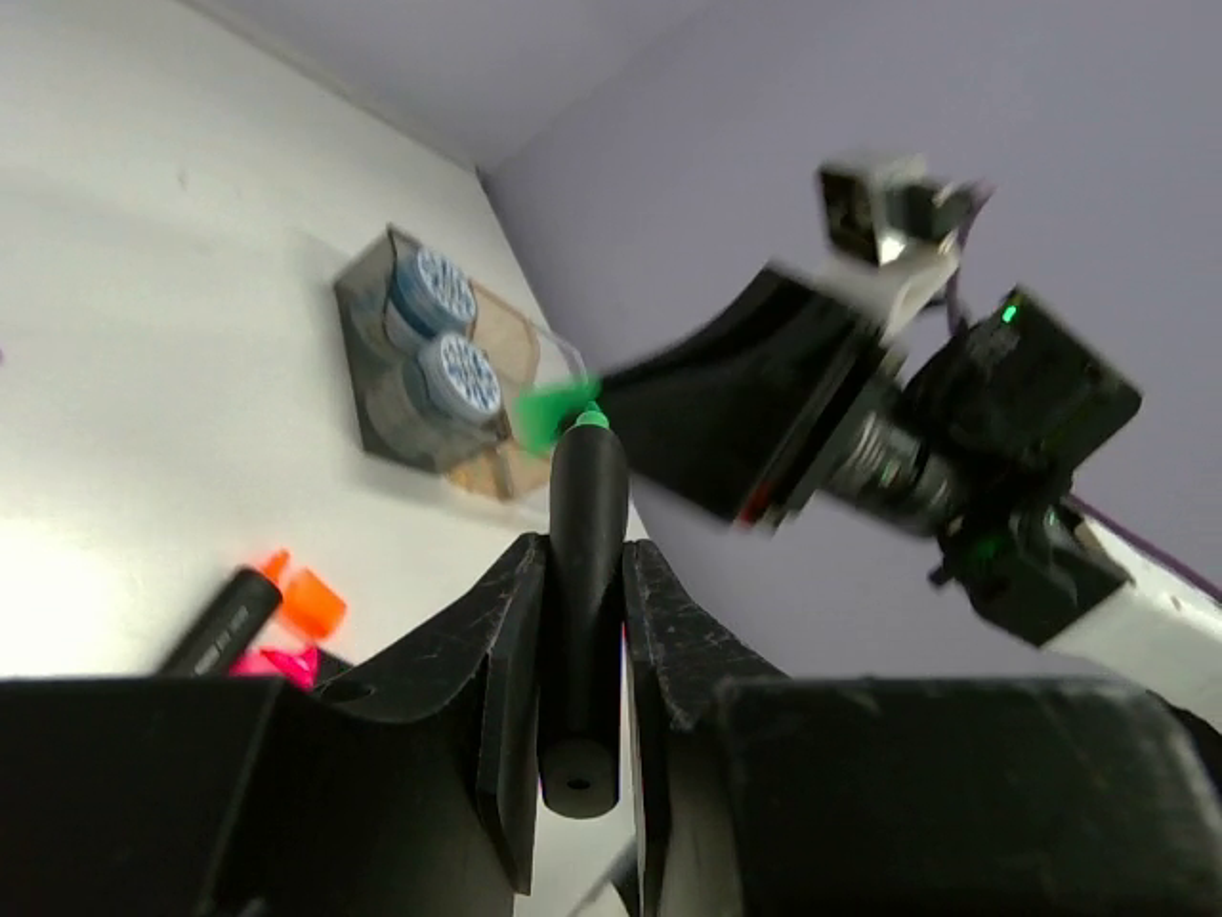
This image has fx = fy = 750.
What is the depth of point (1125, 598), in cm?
36.2
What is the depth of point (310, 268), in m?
0.531
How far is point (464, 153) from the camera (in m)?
0.905
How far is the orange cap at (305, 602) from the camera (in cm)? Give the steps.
Actual span ≈ 3.3 cm
Edge pixels: (287, 586), (335, 629)
Span in pixels = √((335 − 287)² + (629 − 586)²) = 64 px
Distance from the camera = focal length × actual span ÷ span in pixels = 750 × 3.3 ÷ 64 = 38.7 cm
